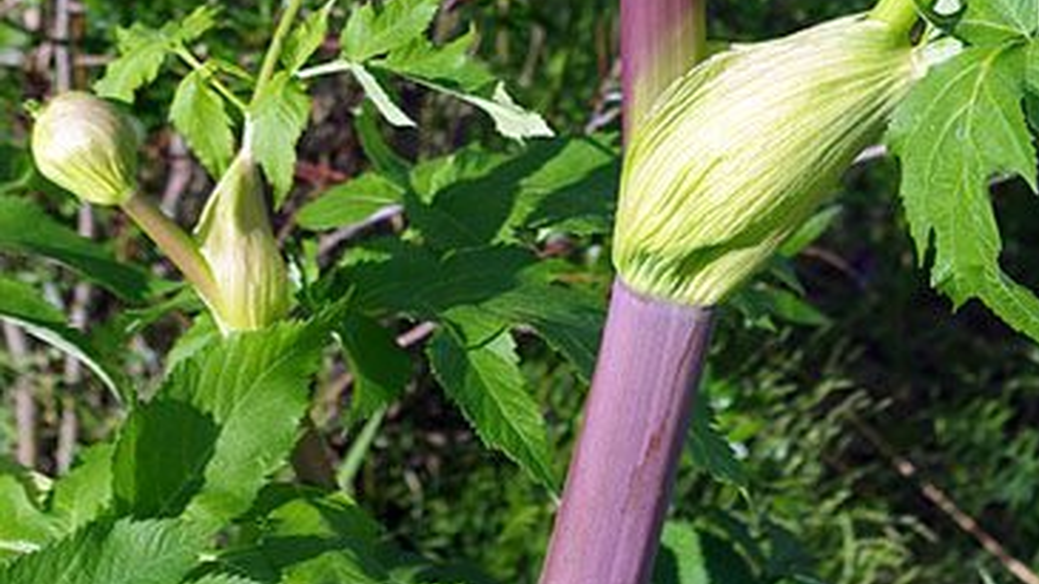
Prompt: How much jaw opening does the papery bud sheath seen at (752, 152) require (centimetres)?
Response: ~4.7 cm

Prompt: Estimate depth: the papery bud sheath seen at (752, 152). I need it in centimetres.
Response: ~73.8 cm

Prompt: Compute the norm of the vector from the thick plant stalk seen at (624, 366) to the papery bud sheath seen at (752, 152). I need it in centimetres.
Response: ~8.2 cm

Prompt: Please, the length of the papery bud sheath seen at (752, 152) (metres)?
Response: ~0.092 m

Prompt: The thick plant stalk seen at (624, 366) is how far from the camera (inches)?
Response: ~30.8 in

